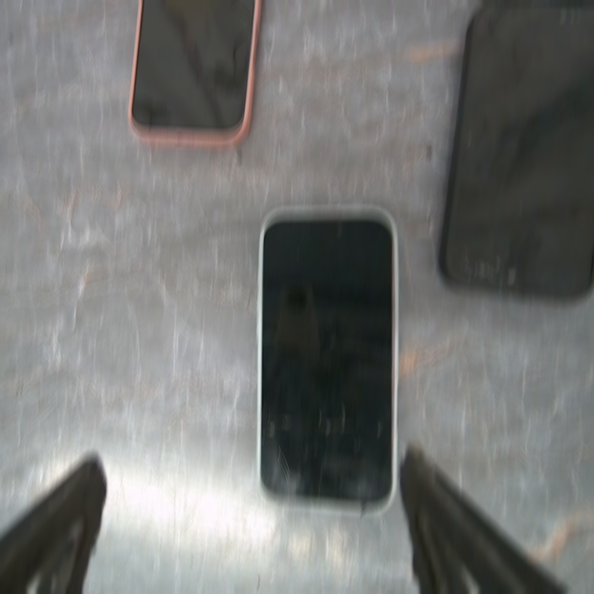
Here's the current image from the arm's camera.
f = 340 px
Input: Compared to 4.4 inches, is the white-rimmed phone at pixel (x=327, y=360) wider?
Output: Nope.
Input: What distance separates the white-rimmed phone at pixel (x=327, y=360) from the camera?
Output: Approximately 7.3 inches.
